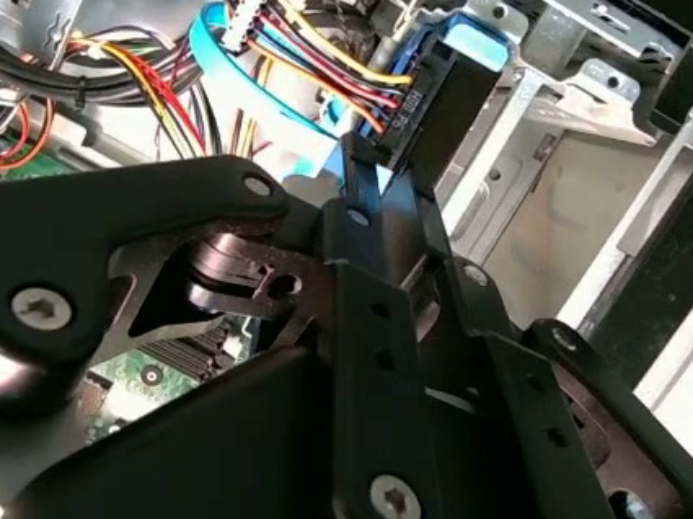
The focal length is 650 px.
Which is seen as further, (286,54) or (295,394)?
(286,54)

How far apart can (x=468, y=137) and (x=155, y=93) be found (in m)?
0.129

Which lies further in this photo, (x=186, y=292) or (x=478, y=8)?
(x=478, y=8)

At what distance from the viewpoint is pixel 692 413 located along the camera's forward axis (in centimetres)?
37.1

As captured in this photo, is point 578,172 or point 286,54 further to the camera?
point 578,172

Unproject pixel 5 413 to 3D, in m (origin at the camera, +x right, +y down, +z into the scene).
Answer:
(-0.037, 0.017, 0.069)

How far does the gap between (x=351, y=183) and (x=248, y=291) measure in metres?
0.038

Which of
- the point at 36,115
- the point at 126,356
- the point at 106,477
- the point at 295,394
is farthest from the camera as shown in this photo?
the point at 126,356

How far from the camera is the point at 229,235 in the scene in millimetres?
106

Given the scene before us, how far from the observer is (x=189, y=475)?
0.066m

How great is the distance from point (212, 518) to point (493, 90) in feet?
0.468

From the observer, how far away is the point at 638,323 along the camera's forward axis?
17.0cm

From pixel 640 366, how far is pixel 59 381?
151 millimetres

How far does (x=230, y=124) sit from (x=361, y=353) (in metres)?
0.231

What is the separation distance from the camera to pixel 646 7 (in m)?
0.151

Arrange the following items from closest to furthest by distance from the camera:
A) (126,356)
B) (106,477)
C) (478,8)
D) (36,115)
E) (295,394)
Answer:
1. (106,477)
2. (295,394)
3. (478,8)
4. (36,115)
5. (126,356)

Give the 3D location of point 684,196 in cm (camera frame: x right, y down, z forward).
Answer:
(8.6, -1.6, 16.4)

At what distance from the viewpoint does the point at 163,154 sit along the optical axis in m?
0.325

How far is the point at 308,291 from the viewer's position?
0.108m

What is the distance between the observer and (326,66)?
0.168 metres

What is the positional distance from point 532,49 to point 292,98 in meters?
0.162

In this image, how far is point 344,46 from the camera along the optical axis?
0.901 ft

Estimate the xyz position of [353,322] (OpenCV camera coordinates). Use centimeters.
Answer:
(0.1, 0.9, 9.1)
